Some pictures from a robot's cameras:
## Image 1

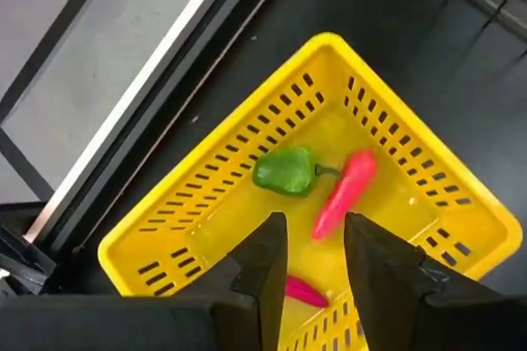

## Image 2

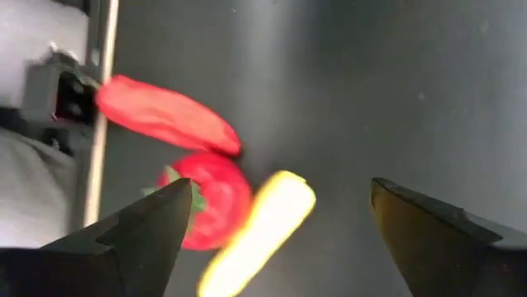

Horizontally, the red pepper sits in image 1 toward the right.
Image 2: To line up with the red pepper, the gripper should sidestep left.
